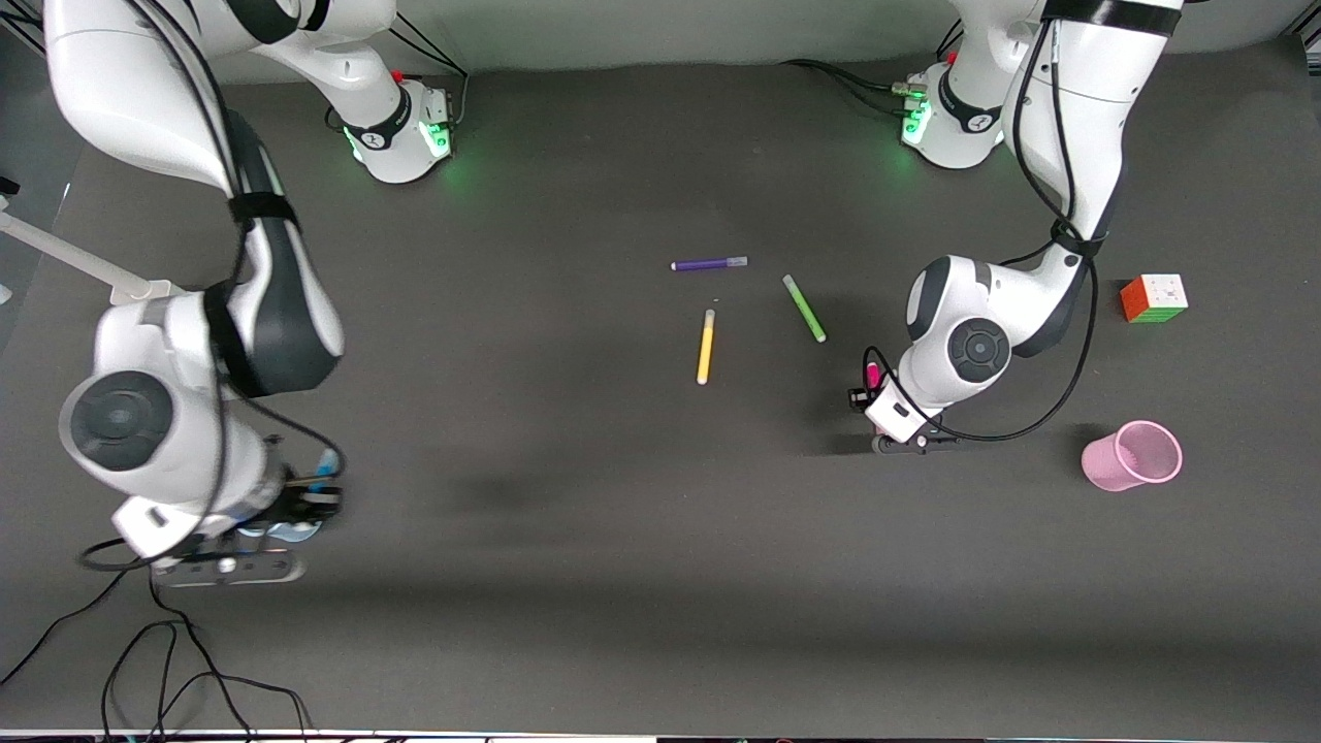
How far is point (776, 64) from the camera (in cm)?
132.8
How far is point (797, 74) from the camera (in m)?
1.316
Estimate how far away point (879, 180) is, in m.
1.223
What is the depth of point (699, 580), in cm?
99.8
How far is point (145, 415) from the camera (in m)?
0.469
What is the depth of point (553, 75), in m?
1.344
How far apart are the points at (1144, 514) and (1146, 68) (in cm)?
69.0
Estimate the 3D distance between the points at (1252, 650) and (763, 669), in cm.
67.2
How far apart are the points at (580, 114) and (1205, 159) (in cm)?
114.7
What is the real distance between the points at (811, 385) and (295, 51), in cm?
92.6
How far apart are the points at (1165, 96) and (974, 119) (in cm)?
46.1
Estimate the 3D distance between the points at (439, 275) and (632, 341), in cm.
37.1
